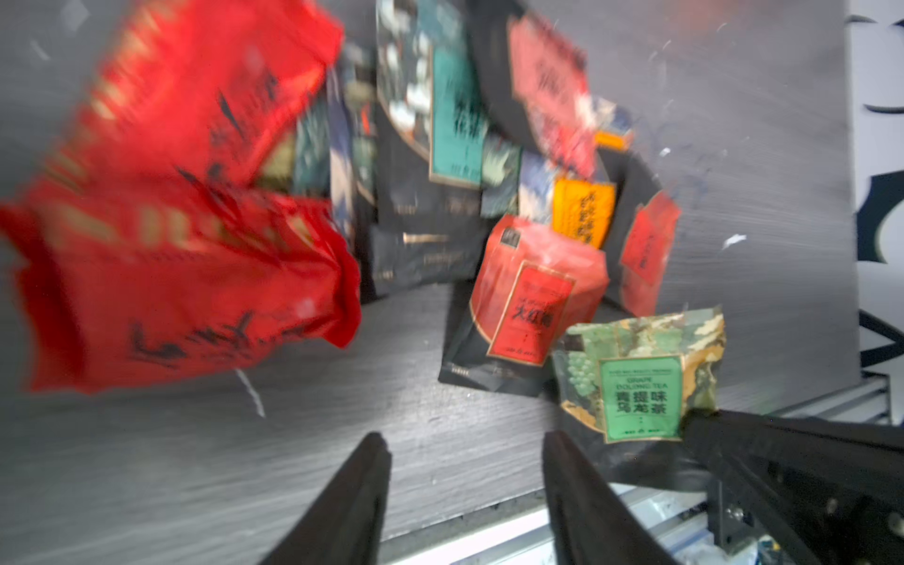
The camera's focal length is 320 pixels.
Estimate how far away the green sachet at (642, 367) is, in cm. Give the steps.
True size ≈ 5.7 cm
Edges: (636, 318), (651, 440)
Size in the image = √((651 - 636)² + (440 - 318)²) = 123 px
Distance = focal length × true size / size in the image = 320 × 5.7 / 123 = 14.8 cm
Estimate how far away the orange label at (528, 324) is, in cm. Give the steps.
True size ≈ 4.9 cm
Edges: (515, 361), (550, 270)
Size in the image = √((550 - 515)² + (361 - 270)²) = 97 px
Distance = focal length × true size / size in the image = 320 × 4.9 / 97 = 16.2 cm
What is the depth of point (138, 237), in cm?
8.7
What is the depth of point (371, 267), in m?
0.122
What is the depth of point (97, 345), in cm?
8.5
